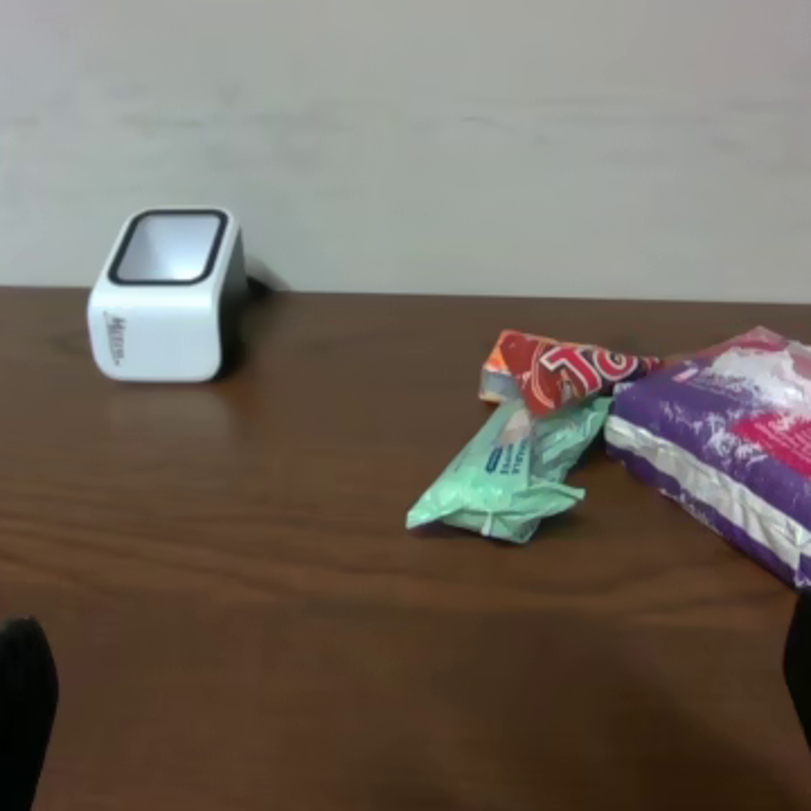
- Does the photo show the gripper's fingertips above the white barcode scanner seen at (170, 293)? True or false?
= false
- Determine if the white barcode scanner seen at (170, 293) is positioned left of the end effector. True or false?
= true
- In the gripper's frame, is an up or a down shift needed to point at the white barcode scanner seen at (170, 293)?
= down
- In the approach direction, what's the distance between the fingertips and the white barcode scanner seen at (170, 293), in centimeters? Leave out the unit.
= 39.2
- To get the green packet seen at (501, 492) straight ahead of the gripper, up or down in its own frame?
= down
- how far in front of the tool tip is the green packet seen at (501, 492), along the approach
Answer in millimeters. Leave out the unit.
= 221
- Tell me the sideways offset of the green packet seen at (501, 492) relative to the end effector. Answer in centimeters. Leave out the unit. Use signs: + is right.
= 4.5
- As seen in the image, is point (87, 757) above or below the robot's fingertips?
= below
